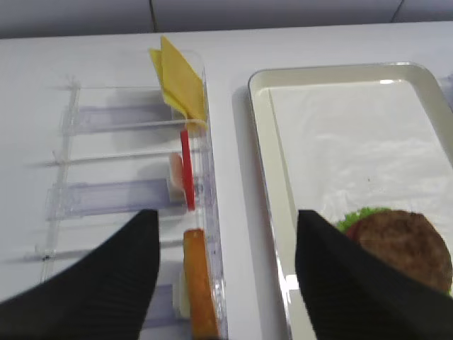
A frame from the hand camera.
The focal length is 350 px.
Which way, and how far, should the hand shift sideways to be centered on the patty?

Right by 0.166 meters

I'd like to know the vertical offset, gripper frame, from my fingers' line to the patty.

Down by 0.127 meters

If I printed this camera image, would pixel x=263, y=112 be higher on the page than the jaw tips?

Yes

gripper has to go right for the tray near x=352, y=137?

Yes

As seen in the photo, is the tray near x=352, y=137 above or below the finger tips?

Above

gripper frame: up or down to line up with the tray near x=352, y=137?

Down

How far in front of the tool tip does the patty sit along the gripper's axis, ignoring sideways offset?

0.180 meters

